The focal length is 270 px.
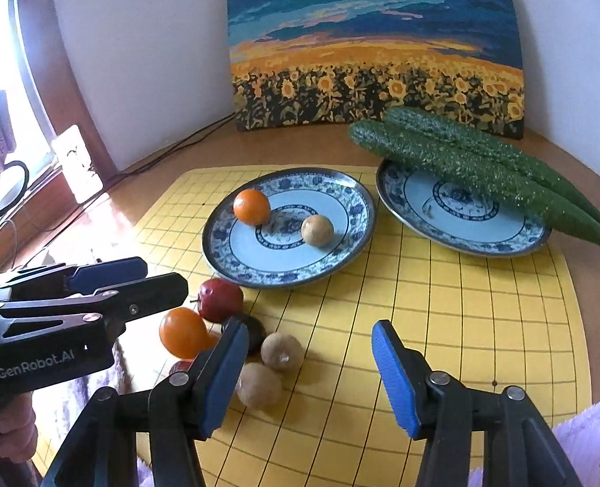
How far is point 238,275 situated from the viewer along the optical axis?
0.640 feet

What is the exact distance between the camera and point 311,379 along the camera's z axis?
143 millimetres

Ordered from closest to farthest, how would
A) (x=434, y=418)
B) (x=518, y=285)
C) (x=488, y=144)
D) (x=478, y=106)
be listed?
(x=434, y=418) → (x=518, y=285) → (x=488, y=144) → (x=478, y=106)

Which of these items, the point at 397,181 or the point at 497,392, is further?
the point at 397,181

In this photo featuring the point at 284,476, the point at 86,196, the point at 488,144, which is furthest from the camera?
the point at 86,196

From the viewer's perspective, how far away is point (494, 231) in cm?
18.3

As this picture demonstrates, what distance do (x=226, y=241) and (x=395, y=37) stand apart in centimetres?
37.8

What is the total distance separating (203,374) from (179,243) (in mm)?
202

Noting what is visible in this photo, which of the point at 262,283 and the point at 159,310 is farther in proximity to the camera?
the point at 262,283

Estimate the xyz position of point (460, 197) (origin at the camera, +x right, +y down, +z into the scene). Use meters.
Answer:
(0.149, -0.045, 0.219)

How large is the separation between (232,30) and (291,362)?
1.674 ft

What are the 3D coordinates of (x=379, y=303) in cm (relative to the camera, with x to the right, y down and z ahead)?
(5.2, 3.9, 16.9)

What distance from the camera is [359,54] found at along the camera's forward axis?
0.34m

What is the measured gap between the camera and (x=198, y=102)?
47.6 cm

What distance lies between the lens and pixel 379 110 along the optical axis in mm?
369

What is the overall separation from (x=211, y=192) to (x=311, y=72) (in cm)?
24.9

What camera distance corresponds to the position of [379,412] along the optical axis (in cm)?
12.1

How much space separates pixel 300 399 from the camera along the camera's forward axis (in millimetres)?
135

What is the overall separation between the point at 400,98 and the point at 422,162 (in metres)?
0.21

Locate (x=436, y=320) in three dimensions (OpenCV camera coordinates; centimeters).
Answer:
(8.6, 4.8, 15.1)

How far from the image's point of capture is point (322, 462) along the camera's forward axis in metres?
0.11

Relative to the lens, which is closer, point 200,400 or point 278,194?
point 200,400

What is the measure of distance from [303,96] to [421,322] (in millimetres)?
379
